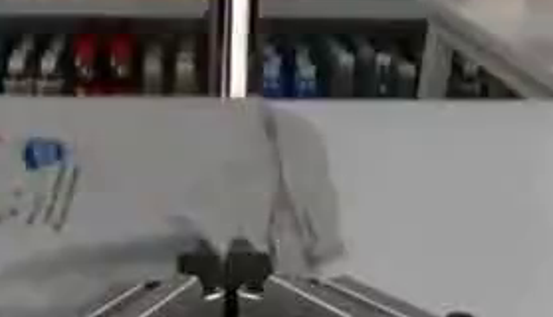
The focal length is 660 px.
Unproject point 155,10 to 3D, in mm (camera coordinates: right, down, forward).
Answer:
(-247, -299, 1299)

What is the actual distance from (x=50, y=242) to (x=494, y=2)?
0.92 metres

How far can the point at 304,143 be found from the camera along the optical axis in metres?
0.54

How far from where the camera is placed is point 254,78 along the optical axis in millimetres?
1357

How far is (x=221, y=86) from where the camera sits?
130.0 centimetres

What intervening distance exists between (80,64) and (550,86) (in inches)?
35.75

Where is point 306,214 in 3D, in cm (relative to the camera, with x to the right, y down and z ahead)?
(1.9, 3.7, 44.8)

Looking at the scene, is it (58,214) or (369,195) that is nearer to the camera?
(58,214)

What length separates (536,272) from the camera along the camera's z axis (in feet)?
1.36

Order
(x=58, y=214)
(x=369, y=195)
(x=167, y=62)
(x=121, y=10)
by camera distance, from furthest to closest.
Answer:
(x=167, y=62), (x=121, y=10), (x=369, y=195), (x=58, y=214)

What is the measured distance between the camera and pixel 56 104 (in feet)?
1.93

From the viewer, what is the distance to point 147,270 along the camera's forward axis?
0.38 m

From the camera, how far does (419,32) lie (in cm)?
162.1

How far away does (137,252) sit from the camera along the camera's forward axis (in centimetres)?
38.5

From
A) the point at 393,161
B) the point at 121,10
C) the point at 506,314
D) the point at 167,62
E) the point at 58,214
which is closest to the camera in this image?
the point at 506,314

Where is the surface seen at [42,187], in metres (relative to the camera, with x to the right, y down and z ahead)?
(-0.166, 0.020, 0.451)

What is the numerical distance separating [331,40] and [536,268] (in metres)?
1.17

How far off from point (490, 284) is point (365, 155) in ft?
0.56

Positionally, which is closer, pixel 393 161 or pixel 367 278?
pixel 367 278

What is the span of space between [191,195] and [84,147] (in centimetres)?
11.4

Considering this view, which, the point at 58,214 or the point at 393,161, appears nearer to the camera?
the point at 58,214

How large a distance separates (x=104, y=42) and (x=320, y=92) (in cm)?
49.1

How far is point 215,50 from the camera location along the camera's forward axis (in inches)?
49.89
